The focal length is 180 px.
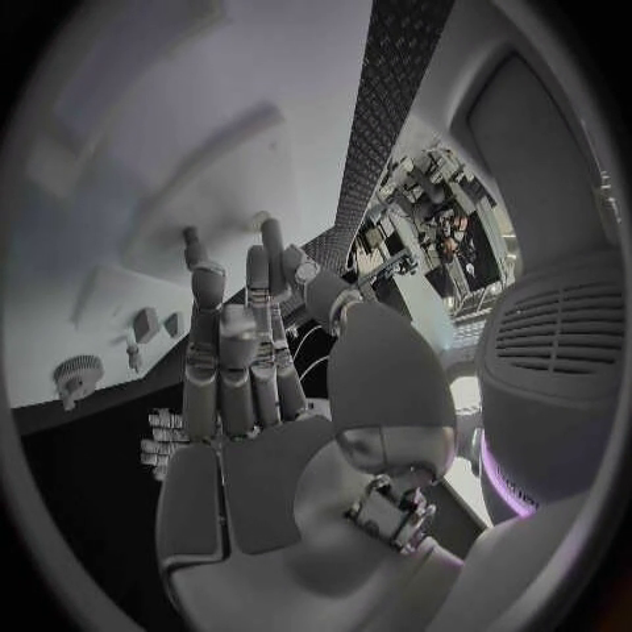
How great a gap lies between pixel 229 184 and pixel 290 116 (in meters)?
0.044

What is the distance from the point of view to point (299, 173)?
0.111m

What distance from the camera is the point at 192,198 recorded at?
72 mm

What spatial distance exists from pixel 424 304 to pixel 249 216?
394.0cm

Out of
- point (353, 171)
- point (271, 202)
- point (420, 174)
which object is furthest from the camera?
point (420, 174)

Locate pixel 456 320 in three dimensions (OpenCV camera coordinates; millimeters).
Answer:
(3153, 91, 3122)

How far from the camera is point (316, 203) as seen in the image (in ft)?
0.522

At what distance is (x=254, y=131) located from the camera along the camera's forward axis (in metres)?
0.065

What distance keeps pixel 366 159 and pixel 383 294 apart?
4.281ft

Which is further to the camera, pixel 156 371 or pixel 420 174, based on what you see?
pixel 420 174

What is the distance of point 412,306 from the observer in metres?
3.275

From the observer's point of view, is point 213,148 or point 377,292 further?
point 377,292

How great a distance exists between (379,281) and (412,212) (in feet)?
4.367

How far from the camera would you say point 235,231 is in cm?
11.9

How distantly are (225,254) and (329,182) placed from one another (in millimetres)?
103

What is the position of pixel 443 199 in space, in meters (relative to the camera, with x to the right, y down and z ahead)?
(1.677, -1.186, 1.717)

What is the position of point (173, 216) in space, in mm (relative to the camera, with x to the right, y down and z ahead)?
(-73, -42, 72)

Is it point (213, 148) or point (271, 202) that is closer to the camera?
point (213, 148)

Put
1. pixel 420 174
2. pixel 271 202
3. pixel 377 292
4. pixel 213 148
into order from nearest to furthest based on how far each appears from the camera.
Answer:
pixel 213 148 → pixel 271 202 → pixel 377 292 → pixel 420 174

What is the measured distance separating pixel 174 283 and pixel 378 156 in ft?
0.691

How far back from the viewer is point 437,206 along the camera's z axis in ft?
6.328

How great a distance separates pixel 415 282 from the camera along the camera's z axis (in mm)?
3200

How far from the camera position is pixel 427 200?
1.917m
